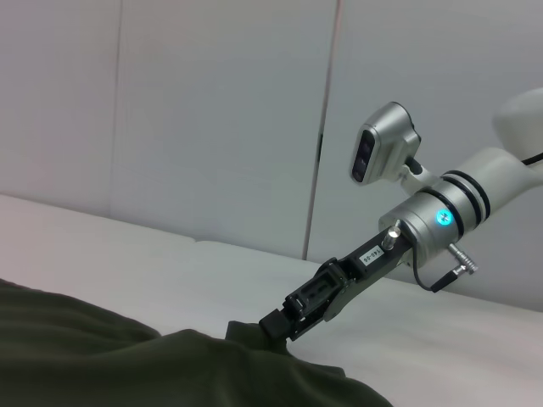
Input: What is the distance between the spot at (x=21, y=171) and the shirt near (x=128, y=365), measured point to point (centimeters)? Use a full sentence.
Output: As the crow flies, the spot at (x=21, y=171) to the shirt near (x=128, y=365) is 75.1 centimetres.
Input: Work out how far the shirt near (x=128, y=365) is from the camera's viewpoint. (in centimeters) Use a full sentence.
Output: The shirt near (x=128, y=365) lies at roughly 40.3 centimetres from the camera.
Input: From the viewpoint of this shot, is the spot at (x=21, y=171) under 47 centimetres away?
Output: no
